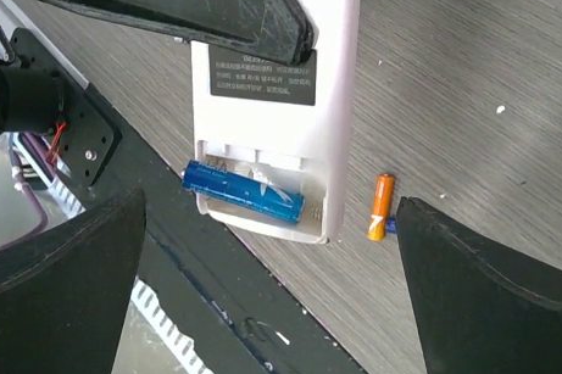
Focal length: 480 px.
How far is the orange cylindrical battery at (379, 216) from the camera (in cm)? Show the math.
Physical size ~ 4.3 cm
Edges: (375, 240), (387, 174)
Apparent size = sqrt((387 - 375)**2 + (240 - 174)**2) = 67 px
Distance from the camera = focal length * physical size / apparent size = 480 * 4.3 / 67 = 30.8 cm
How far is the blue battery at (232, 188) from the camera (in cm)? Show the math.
Physical size ~ 4.2 cm
Edges: (185, 173), (301, 210)
Apparent size = sqrt((301 - 185)**2 + (210 - 173)**2) = 122 px
Distance from the camera = focal length * physical size / apparent size = 480 * 4.2 / 122 = 16.5 cm
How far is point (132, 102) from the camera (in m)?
0.43
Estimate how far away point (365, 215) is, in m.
0.32
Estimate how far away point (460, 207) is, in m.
0.29
